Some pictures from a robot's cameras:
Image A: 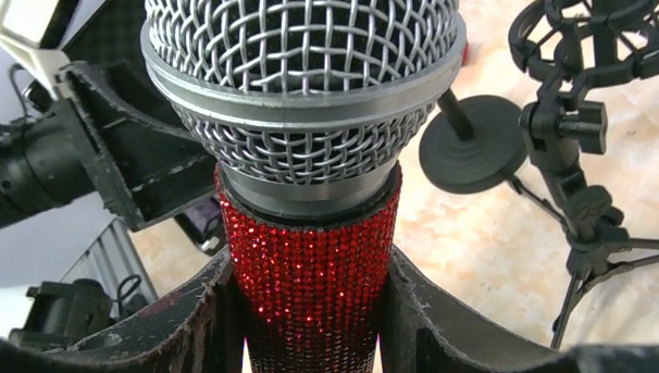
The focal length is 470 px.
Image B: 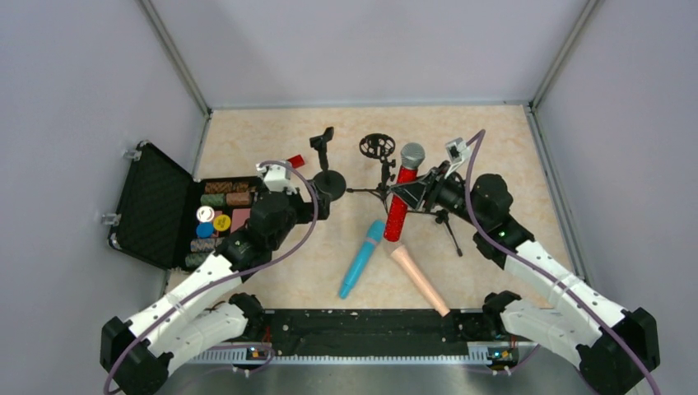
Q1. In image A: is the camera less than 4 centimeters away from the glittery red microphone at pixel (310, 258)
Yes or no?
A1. no

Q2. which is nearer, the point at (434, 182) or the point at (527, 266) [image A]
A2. the point at (527, 266)

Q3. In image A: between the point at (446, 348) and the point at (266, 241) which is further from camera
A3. the point at (266, 241)

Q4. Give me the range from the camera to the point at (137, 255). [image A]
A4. approx. 71 centimeters

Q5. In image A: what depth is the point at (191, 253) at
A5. approx. 63 centimeters

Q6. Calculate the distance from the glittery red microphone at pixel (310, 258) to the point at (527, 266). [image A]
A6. approx. 33 centimeters

